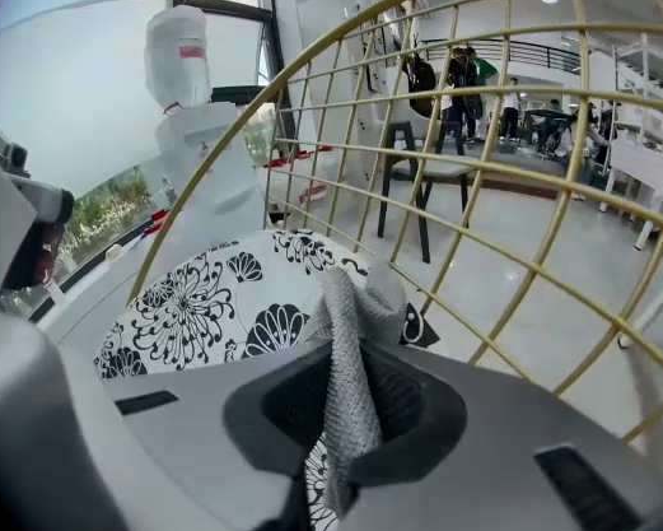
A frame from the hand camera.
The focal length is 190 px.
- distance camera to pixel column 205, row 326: 8.0 in
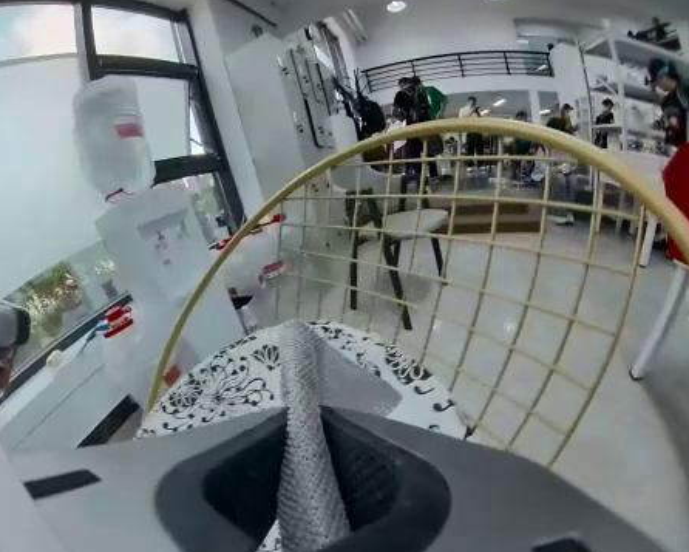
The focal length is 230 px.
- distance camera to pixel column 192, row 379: 11.3 in
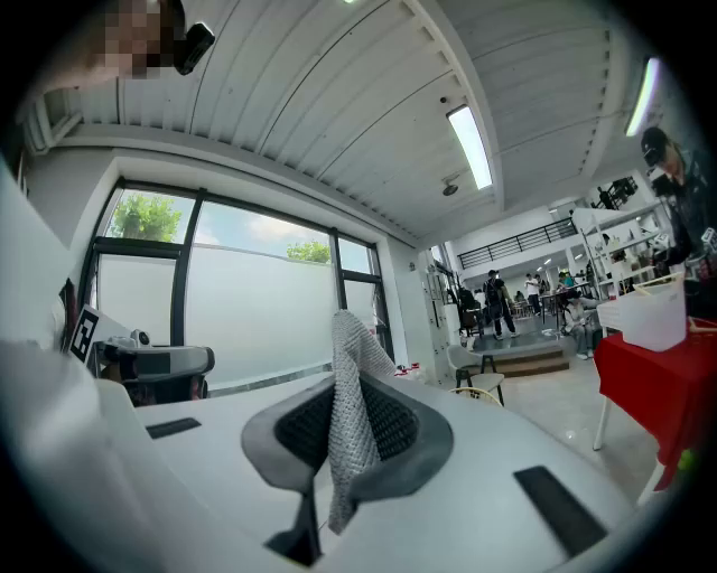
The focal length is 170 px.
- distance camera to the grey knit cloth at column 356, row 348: 4.4 in
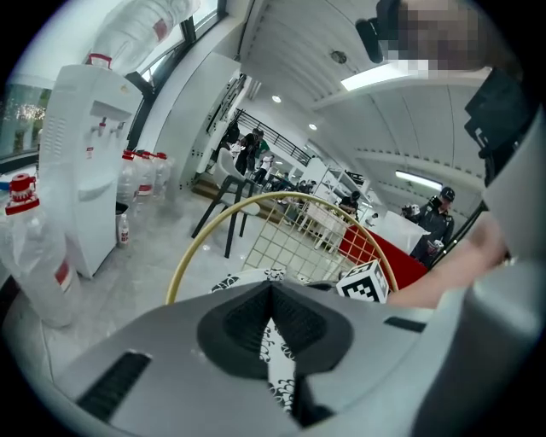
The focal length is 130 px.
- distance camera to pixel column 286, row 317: 3.3 in
